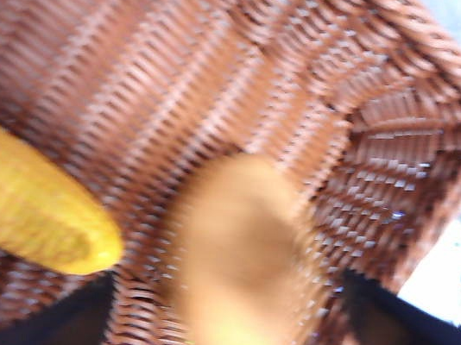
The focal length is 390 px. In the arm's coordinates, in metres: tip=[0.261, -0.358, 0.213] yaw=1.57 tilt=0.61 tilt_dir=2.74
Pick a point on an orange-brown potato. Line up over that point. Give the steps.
Orange-brown potato: at (244, 263)
Going straight down, the gripper lands at: (196, 282)
Gap right in the image: about 0.024 m
Gap up in the image: about 0.009 m
Image right, in the arm's axes = (cos(yaw), sin(yaw)) = (cos(1.57), sin(1.57)) = (0.001, 1.000)
Image up, in the arm's axes = (-sin(yaw), cos(yaw)) = (-1.000, 0.001)
Move = gap right * image right + gap up * image up = 0.024 * (0.001, 1.000) + 0.009 * (-1.000, 0.001) = (-0.009, 0.024) m
Target = tip + move = (0.261, -0.358) + (-0.009, 0.024) = (0.252, -0.334) m
Length of the move = sqrt((-0.009)^2 + 0.024^2) = 0.026 m
Already lined up (within 0.02 m)? 0.026 >= 0.02, so no
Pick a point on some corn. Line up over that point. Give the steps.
Corn: at (24, 193)
Going straight down, the gripper lands at: (196, 282)
Gap right in the image: about -0.075 m
Gap up in the image: about 0.035 m
Image right, in the arm's axes = (cos(yaw), sin(yaw)) = (cos(1.57), sin(1.57)) = (0.001, 1.000)
Image up, in the arm's axes = (-sin(yaw), cos(yaw)) = (-1.000, 0.001)
Move = gap right * image right + gap up * image up = -0.075 * (0.001, 1.000) + 0.035 * (-1.000, 0.001) = (-0.035, -0.075) m
Target = tip + move = (0.261, -0.358) + (-0.035, -0.075) = (0.226, -0.433) m
Length of the move = sqrt((-0.035)^2 + (-0.075)^2) = 0.083 m
Already lined up (within 0.02 m)? 0.083 >= 0.02, so no
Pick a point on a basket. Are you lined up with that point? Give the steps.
Basket: at (377, 125)
Going straight down, the gripper lands at: (196, 282)
Gap right in the image: about 0.106 m
Gap up in the image: about 0.090 m
Image right, in the arm's axes = (cos(yaw), sin(yaw)) = (cos(1.57), sin(1.57)) = (0.001, 1.000)
Image up, in the arm's axes = (-sin(yaw), cos(yaw)) = (-1.000, 0.001)
Move = gap right * image right + gap up * image up = 0.106 * (0.001, 1.000) + 0.090 * (-1.000, 0.001) = (-0.090, 0.106) m
Target = tip + move = (0.261, -0.358) + (-0.090, 0.106) = (0.171, -0.252) m
Length of the move = sqrt((-0.090)^2 + 0.106^2) = 0.139 m
Lined up (within 0.02 m)? 0.139 >= 0.02, so no
